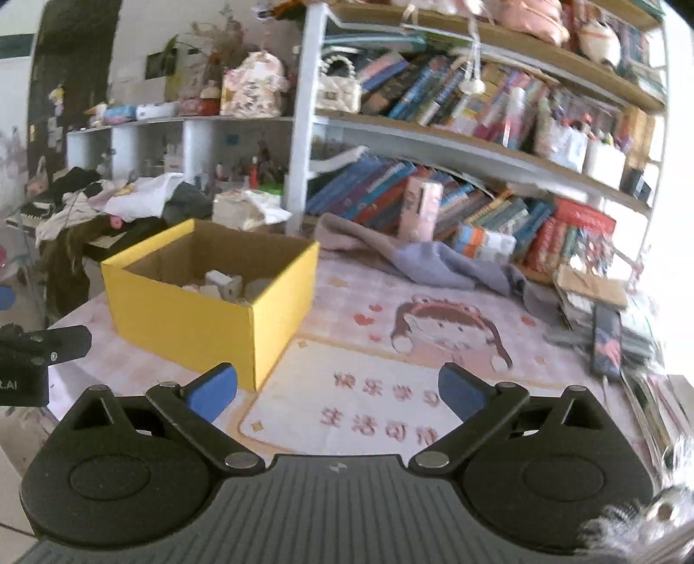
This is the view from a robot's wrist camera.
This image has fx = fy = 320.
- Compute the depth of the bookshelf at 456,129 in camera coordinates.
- 26.8 inches
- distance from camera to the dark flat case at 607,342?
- 17.7 inches
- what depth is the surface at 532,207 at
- 28.3 inches
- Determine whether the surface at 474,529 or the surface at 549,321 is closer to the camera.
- the surface at 474,529
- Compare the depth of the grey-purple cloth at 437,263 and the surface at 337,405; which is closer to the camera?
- the surface at 337,405
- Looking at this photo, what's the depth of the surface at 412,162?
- 30.0 inches
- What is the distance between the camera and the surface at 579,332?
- 20.3 inches
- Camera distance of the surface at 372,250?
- 28.1 inches
